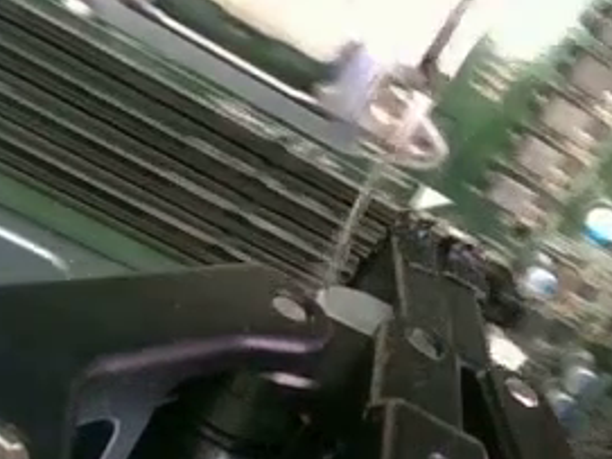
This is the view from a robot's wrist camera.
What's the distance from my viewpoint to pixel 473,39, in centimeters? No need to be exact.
19 centimeters.
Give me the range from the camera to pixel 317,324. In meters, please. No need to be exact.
0.11 meters.
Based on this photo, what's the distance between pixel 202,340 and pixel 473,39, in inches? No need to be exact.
5 inches.
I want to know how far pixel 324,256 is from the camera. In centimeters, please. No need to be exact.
22 centimeters.
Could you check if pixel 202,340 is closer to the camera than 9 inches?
Yes.
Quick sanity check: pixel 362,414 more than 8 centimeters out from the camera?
Yes.
